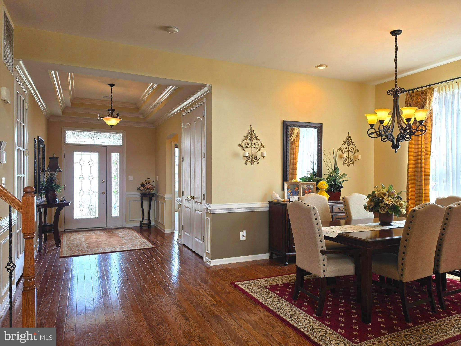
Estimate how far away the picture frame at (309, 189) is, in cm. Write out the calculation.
Edges: (301, 189), (316, 189)
Actual size ~ 25.7 cm
Size in the image = 316 - 301 = 15 px
Focal length ~ 310 px
Distance from the camera = focal length * actual size / size in the image = 310 * 25.7 / 15 = 531.1 cm
